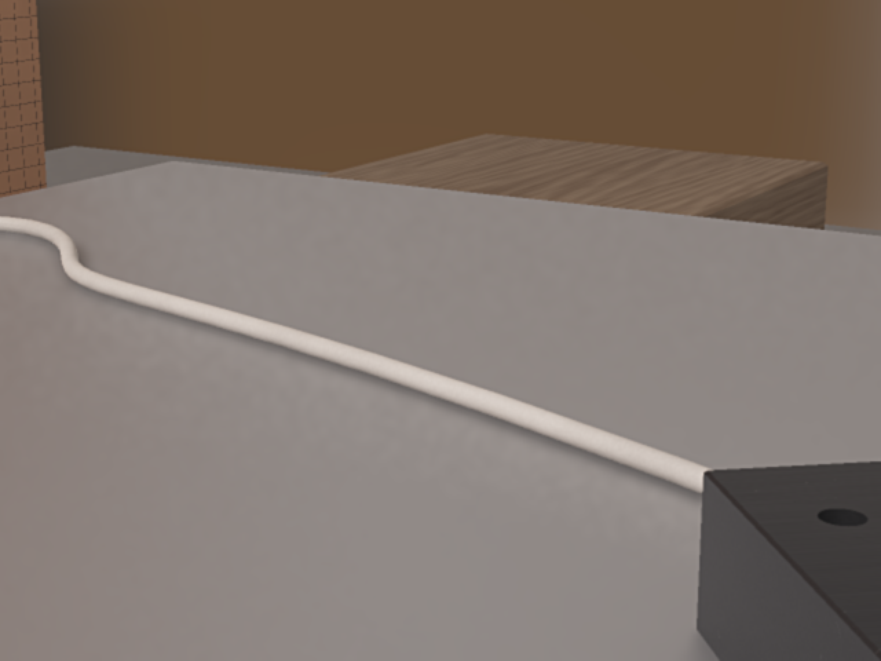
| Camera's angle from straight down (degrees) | 75 |
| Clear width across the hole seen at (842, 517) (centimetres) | 0.7 |
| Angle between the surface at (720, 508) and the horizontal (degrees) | 90 |
